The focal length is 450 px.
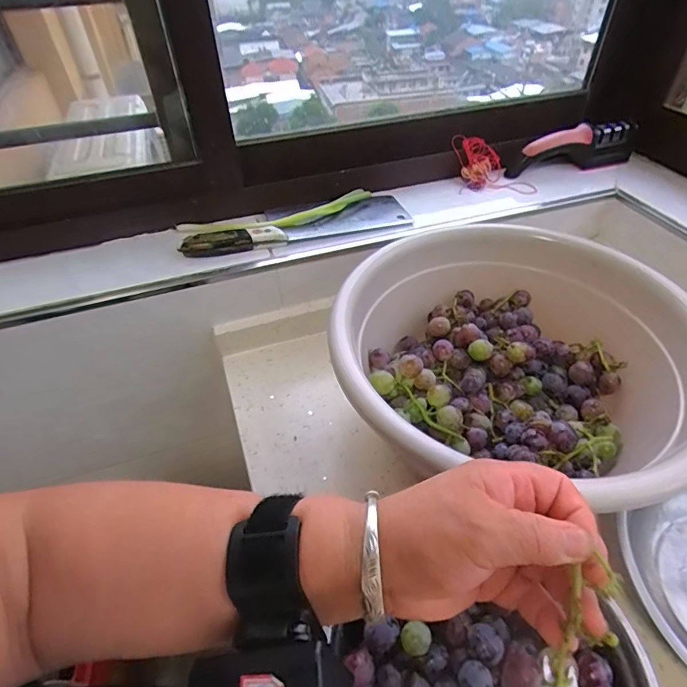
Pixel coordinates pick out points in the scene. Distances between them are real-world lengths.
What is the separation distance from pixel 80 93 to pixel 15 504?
2.57 meters

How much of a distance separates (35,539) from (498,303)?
500mm

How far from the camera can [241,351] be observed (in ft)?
1.98

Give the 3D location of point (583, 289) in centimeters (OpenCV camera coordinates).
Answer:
(28.4, -6.3, 53.2)

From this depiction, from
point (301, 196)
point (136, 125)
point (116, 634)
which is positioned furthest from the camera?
point (301, 196)

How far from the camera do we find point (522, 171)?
685mm

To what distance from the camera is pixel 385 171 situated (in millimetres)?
634

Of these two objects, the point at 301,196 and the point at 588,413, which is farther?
the point at 301,196

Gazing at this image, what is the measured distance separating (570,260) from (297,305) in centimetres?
33.7

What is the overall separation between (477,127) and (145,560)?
0.69 meters

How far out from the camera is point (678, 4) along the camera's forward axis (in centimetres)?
60.8

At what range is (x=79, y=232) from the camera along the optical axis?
0.56 meters

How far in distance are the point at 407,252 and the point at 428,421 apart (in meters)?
0.21

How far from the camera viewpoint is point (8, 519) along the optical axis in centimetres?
22.2

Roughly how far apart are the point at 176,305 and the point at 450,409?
0.33m

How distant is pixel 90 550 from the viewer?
0.711ft

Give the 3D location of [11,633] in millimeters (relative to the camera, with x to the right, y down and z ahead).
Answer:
(-154, 134, 208)

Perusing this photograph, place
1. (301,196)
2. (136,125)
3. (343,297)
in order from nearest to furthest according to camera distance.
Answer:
(343,297)
(136,125)
(301,196)

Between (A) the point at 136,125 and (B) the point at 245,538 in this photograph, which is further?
(A) the point at 136,125

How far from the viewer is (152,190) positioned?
55.4cm

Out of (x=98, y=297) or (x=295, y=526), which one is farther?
(x=98, y=297)

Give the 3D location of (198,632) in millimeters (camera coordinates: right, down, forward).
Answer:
(-70, 140, 218)

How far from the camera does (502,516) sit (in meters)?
0.20
